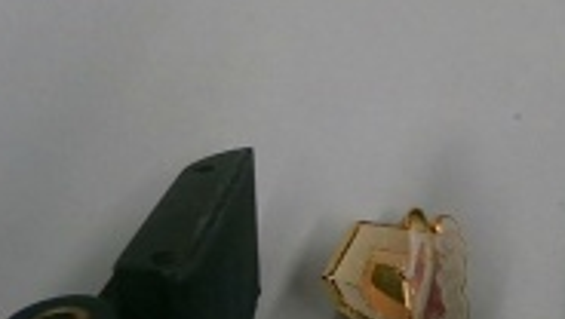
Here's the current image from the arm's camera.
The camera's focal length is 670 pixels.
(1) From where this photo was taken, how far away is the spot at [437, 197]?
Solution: Somewhere near 5.2in.
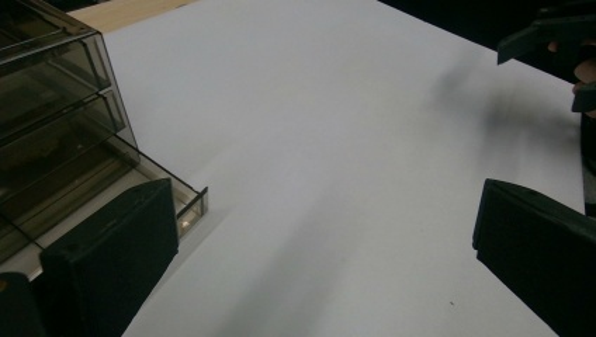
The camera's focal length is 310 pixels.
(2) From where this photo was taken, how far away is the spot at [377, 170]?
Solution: Somewhere near 10.8in.
